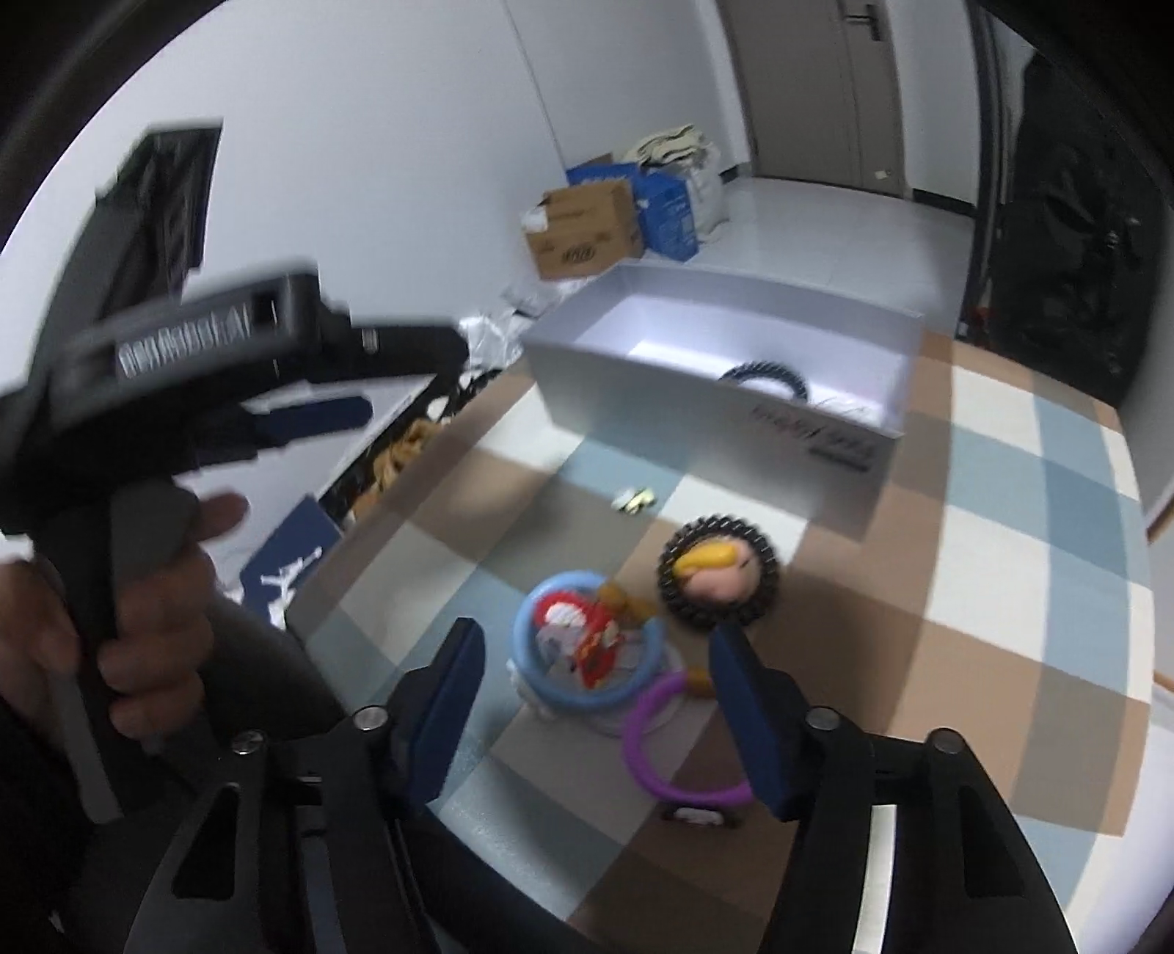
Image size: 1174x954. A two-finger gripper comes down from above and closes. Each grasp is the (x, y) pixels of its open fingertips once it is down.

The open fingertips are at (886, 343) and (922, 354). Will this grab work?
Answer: No

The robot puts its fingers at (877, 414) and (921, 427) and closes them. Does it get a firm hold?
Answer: Yes

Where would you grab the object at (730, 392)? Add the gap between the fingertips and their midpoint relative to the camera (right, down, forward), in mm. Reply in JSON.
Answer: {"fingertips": [[855, 401], [943, 436]], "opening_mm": 45, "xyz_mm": [133, -41, 166]}

